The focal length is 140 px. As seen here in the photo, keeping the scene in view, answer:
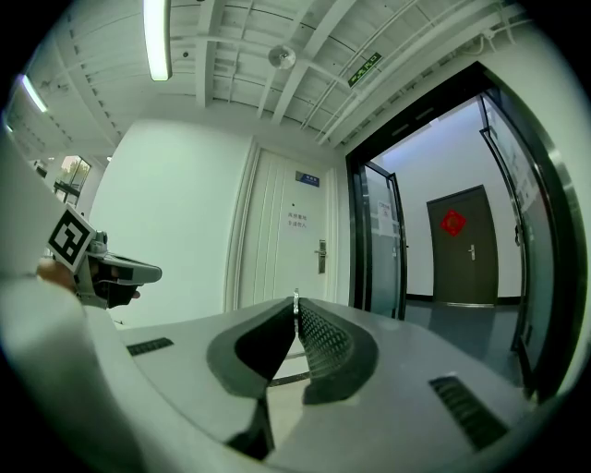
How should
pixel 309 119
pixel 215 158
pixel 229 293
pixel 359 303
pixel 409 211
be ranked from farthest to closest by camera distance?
pixel 409 211
pixel 309 119
pixel 359 303
pixel 215 158
pixel 229 293

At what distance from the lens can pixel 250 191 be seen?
1.185 metres

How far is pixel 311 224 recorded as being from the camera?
4.607 ft

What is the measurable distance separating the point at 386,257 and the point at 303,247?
40.85 inches

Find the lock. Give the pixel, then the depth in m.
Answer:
(321, 257), 1.375 m

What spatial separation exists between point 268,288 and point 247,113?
1.938m

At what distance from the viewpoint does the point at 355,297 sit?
1.331 meters

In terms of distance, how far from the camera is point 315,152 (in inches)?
62.49

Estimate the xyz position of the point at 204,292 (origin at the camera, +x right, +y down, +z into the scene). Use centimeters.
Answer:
(-69.2, 45.0, 89.2)

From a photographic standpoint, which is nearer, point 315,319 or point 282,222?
point 315,319

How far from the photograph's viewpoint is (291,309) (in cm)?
9.5

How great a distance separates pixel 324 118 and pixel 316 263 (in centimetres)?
178.8

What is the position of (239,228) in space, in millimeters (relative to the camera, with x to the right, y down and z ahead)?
(-460, -32, 1081)

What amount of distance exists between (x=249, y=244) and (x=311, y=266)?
61.5cm

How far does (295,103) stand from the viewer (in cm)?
132.5

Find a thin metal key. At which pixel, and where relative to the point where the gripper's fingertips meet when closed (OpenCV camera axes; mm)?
(296, 302), offset (7, 1, -6)

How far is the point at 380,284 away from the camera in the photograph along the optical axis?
1.385 m

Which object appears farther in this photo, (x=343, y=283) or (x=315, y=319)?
(x=343, y=283)

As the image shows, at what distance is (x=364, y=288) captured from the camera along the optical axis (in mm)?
1291
